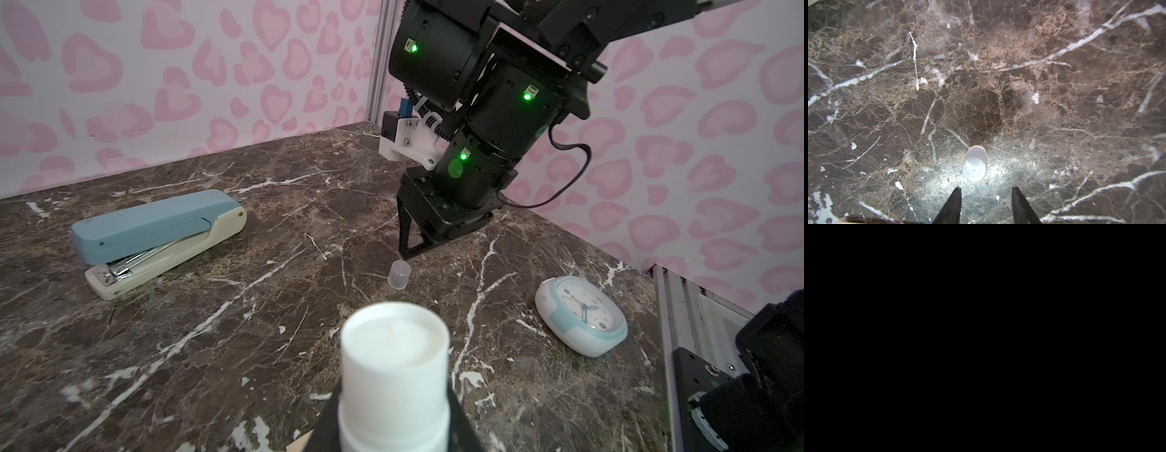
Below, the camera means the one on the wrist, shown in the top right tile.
Input: From the fingertips, how far forward (along the gripper axis) is the small translucent cap at (x=975, y=164)?
Output: approx. 1.0 inches
Input: Determine the left-right offset of the small translucent cap at (x=975, y=164) from the fingertips.
Output: 0.4 inches to the left
